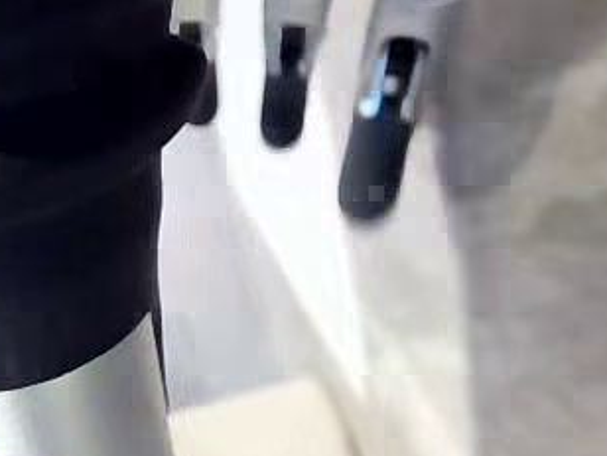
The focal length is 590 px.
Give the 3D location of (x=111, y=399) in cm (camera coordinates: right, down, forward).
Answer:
(-2.9, 2.6, 8.9)

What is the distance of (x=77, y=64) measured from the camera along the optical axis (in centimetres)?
5.8

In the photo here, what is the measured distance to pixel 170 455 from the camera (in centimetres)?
11.0

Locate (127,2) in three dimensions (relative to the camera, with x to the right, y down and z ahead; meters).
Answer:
(-0.018, -0.023, 0.057)

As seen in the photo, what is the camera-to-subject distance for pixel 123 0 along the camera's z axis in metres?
0.06

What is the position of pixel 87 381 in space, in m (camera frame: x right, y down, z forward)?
(-0.031, 0.022, 0.084)

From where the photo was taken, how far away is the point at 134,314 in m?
0.09

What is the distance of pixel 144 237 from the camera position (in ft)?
0.27

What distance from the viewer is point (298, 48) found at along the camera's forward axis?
13.2 cm

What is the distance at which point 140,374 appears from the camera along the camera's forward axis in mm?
93

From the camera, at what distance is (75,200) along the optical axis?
65mm

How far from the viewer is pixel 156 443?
0.336ft
